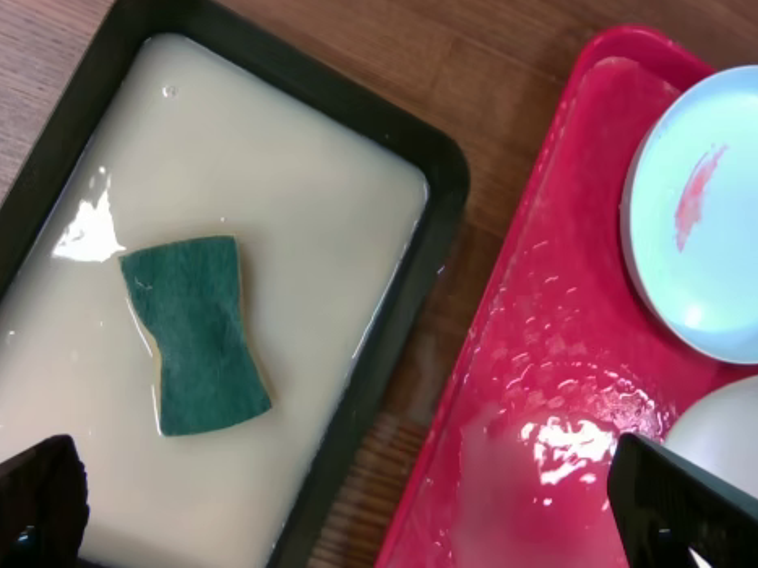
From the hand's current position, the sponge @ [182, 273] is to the left.
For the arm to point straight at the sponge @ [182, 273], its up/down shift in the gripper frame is 3.5 cm down.
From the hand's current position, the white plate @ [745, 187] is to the right.
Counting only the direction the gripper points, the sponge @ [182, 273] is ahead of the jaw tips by 15.2 cm.
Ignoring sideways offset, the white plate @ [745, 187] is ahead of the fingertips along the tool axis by 27.4 cm.
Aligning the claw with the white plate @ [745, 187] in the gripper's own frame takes 27.0 cm right and 2.9 cm down.
